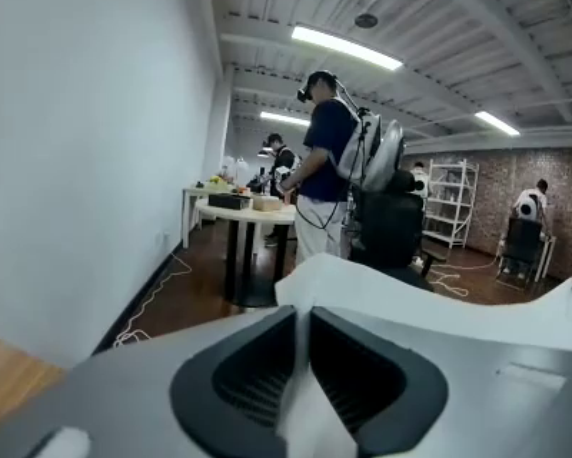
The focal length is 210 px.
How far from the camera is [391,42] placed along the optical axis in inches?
77.20

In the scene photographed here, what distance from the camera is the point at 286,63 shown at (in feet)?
9.812

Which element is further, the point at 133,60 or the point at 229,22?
the point at 229,22

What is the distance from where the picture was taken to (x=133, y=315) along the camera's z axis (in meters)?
1.257

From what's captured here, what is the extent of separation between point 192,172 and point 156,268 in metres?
1.479

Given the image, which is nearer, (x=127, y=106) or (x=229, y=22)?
(x=127, y=106)

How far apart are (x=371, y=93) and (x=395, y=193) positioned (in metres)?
3.359

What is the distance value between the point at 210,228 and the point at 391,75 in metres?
3.671

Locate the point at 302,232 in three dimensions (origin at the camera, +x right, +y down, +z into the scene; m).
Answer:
(0.097, 0.022, 1.289)

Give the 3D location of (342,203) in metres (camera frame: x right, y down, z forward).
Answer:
(0.353, -0.154, 1.314)

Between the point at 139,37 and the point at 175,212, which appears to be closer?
the point at 139,37

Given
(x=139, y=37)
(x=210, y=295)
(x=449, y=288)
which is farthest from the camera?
(x=449, y=288)

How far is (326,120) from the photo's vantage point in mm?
1072

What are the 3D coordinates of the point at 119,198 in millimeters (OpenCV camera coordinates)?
(-949, -154, 1061)

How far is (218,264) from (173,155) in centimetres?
119.5

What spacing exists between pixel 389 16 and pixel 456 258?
3.872 meters

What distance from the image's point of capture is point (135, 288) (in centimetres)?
135.0

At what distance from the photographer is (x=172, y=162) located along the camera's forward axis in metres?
1.883

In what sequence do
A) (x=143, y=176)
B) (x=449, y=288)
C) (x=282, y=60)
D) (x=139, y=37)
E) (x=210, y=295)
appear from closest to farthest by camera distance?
(x=139, y=37), (x=143, y=176), (x=210, y=295), (x=449, y=288), (x=282, y=60)

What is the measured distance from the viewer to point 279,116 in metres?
4.447

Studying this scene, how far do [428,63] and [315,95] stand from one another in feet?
8.193

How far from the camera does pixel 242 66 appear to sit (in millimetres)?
3240

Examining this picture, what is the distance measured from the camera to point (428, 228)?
4868 mm
